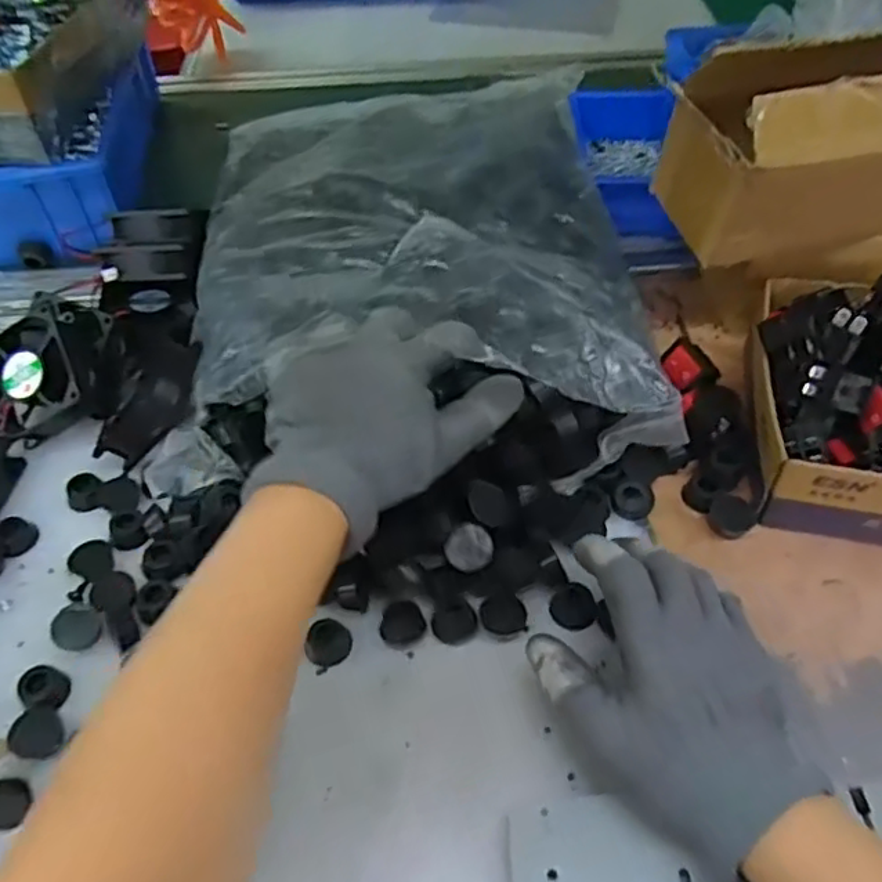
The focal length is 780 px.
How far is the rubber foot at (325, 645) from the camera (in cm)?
41.0
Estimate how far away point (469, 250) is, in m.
0.503
